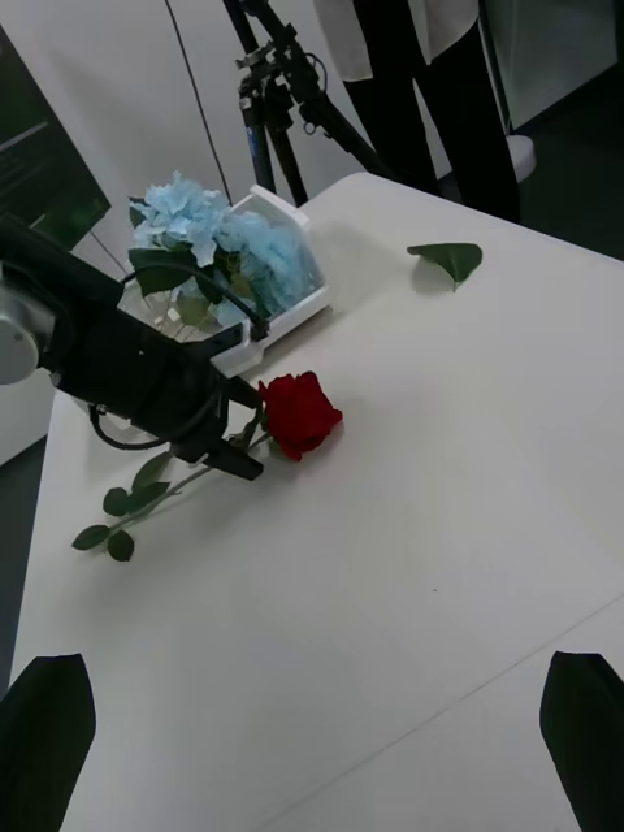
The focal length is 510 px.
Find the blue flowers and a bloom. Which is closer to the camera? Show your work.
Blue flowers: at (215, 241), depth ≈ 65.0 cm
Bloom: at (299, 414), depth ≈ 49.5 cm
Depths: 49.5 < 65.0
Closer: bloom
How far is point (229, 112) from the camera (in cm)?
206.5
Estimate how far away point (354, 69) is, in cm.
131.3
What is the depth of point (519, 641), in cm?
30.8
